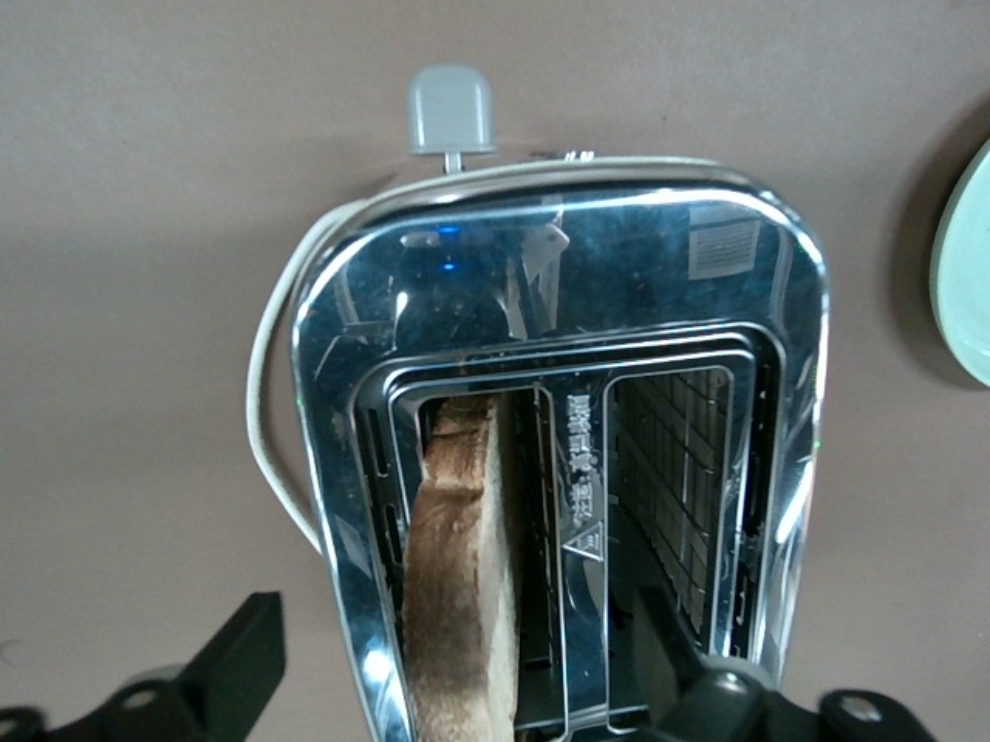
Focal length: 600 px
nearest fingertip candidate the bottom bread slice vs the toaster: bottom bread slice
